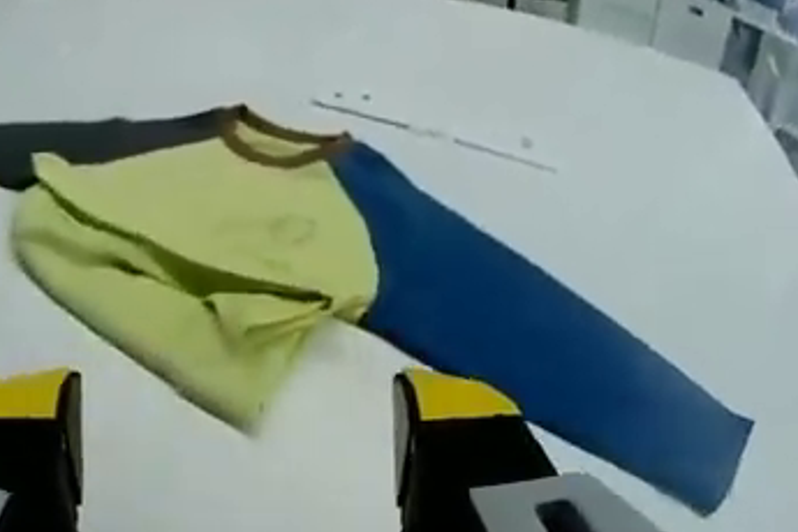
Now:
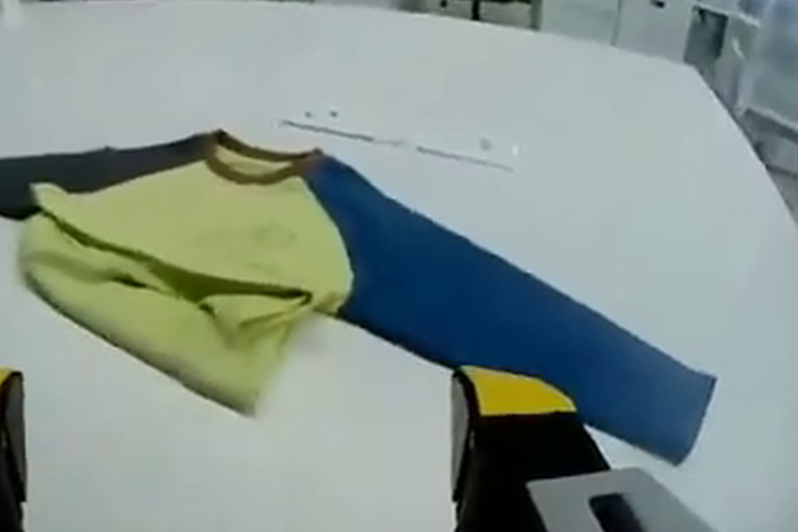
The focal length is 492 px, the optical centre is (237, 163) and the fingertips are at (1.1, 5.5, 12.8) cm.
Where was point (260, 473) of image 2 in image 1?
[255, 500]
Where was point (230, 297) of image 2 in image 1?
[237, 295]
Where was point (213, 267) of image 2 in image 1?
[222, 259]
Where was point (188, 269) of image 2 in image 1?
[193, 259]
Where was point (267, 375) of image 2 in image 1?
[274, 387]
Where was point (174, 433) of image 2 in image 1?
[164, 443]
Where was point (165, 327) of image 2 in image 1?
[162, 323]
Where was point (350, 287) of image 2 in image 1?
[375, 292]
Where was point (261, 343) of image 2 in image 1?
[269, 351]
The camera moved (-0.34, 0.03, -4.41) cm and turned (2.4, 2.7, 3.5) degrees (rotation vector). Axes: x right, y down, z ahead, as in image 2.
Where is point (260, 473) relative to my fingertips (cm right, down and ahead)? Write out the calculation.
Match in image 1: (255, 500)
Lens distortion: too large to triangulate
Depth ≈ 25.0 cm
Right of the camera ≈ 1.3 cm
Down from the camera ≈ 18.4 cm
Offset = (right, down, depth) - fingertips = (1.3, 18.4, 25.0) - (1.1, 5.5, 12.8) = (0.2, 12.9, 12.2) cm
Would the fingertips close on that exact spot? no
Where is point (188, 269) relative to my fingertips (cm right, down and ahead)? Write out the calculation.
Match in image 1: (193, 259)
Lens distortion: small
Corrected for the turn = (193, 259) rotated by (-2.4, -2.7, -3.5) degrees = (176, 284)
Parallax in y = 284 - 269 = 15 px
Pixels from centre = 284 - 163 = 121 px
Depth = (focal length * move down - pixels from centre * move ahead) / parallax = (492 * 0.03 - 121 * (-4.41)) / 15 = (14.76 - (-533.61)) / 15 = 548.37 / 15 = 36.6 cm
Right of the camera ≈ -3.7 cm
Down from the camera ≈ 8.1 cm
Offset = (right, down, depth) - fingertips = (-3.7, 8.1, 36.6) - (1.1, 5.5, 12.8) = (-4.8, 2.6, 23.8) cm
Would the fingertips close on that exact spot? no
